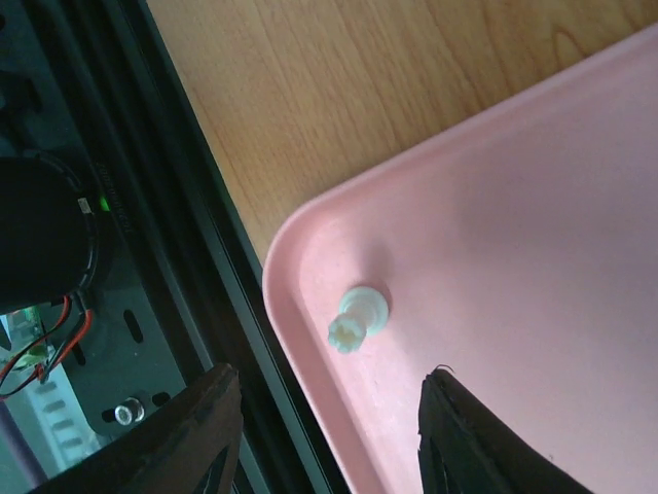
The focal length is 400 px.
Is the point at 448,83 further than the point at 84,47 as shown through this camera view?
No

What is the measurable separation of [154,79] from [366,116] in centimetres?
10.4

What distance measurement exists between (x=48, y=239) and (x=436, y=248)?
0.472 ft

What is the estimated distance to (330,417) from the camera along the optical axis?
14.6cm

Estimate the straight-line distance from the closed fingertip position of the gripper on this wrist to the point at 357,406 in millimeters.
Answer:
63

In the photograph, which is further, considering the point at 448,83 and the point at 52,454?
the point at 52,454

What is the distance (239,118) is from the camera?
15.0cm

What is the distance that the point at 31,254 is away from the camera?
0.147m

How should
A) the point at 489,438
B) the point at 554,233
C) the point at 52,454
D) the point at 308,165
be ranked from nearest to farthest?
1. the point at 489,438
2. the point at 554,233
3. the point at 308,165
4. the point at 52,454

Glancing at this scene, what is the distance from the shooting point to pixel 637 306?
117mm

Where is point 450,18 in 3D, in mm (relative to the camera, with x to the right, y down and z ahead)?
(38, -71, 124)

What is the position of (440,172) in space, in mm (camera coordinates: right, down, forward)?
(35, -23, 128)

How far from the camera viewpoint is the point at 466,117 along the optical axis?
0.127 meters

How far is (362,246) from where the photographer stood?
14.1 cm

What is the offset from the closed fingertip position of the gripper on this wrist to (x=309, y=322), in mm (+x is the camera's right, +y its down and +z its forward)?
(-8, -5, 56)

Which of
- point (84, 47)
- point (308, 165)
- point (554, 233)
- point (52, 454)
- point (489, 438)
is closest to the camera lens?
point (489, 438)

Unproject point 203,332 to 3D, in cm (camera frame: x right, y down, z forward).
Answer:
(-5.6, 3.8, 17.8)

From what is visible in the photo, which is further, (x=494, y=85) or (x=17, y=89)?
(x=17, y=89)

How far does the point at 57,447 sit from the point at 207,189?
170 millimetres

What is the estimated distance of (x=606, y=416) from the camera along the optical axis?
0.410 ft

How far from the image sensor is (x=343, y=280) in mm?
145

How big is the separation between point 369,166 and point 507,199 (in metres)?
0.046

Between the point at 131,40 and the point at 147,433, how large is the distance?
6.85 inches

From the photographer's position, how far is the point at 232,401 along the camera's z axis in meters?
0.089

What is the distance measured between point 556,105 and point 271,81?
9.2cm

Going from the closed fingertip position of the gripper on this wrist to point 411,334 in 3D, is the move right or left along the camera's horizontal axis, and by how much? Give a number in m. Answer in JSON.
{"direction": "right", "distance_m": 0.028}

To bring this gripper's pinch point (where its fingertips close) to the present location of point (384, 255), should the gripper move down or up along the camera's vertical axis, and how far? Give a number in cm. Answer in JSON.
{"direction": "up", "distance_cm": 3.1}
